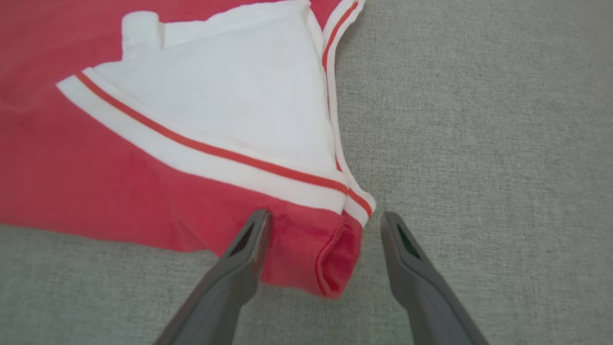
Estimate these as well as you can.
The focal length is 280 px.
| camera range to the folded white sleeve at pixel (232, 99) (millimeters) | 132 |
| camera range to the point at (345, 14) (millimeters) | 164 |
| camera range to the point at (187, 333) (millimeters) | 61 |
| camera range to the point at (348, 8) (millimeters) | 167 |
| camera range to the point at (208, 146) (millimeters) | 124 |
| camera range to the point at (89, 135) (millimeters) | 137 |
